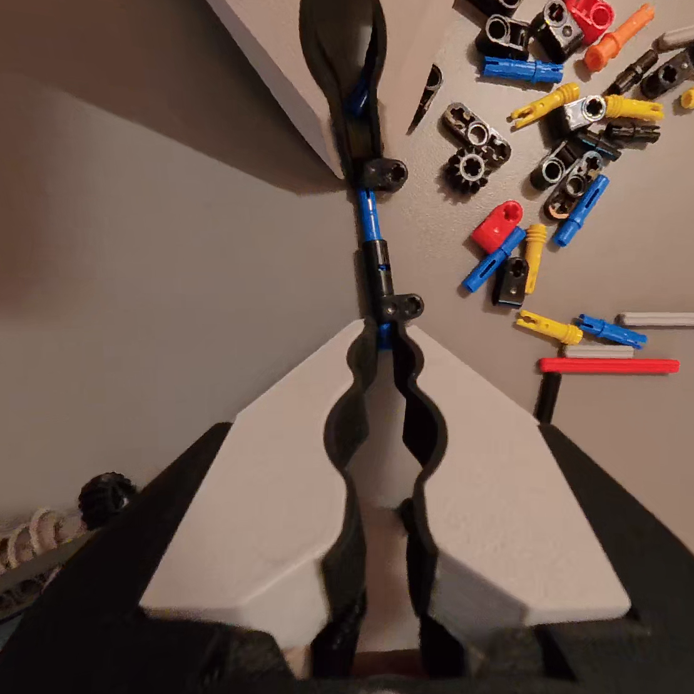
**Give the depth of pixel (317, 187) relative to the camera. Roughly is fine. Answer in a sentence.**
It's 6 inches away.

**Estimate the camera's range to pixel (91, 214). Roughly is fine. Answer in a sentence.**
Pixel (91, 214) sits about 6 inches away.

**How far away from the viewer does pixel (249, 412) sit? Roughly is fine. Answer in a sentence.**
That's 4 inches.

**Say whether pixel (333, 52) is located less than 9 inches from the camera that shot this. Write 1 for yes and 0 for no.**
1

